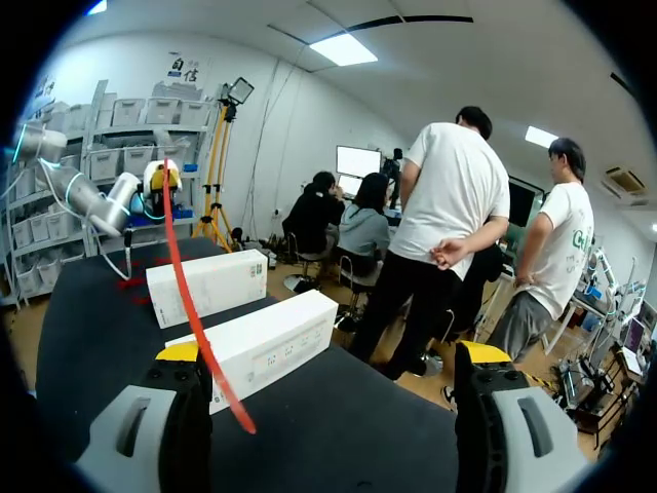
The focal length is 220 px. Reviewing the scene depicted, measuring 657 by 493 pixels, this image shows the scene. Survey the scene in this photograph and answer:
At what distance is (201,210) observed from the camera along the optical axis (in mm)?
2027

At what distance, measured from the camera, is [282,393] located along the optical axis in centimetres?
27.8

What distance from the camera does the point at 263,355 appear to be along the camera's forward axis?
0.254 meters

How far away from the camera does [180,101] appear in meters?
1.135

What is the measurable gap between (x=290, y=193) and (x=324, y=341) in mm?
2956

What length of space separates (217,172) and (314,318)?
7.574 feet

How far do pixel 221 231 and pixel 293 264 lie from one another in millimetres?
988

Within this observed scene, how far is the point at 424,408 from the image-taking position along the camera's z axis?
27.7 centimetres

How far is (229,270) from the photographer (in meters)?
0.411

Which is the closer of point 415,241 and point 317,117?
point 415,241

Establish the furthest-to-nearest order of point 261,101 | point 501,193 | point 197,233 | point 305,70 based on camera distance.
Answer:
point 305,70 → point 261,101 → point 197,233 → point 501,193

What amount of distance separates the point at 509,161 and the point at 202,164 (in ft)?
18.212

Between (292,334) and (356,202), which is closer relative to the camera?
(292,334)

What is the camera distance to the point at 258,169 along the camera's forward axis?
2525mm

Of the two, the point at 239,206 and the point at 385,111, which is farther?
the point at 385,111

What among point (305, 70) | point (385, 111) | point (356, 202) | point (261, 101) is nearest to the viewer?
point (356, 202)

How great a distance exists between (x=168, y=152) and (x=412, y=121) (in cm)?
424.5

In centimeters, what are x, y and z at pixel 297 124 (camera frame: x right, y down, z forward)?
(-53.2, -181.4, 269.8)

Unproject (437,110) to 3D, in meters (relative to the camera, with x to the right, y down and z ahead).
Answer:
(1.698, -2.308, 2.697)

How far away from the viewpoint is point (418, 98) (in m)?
2.533

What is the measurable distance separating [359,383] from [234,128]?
267.3cm

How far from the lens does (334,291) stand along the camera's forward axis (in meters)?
2.158

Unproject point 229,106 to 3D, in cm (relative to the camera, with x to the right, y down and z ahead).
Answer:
(-93.9, -129.7, 144.9)
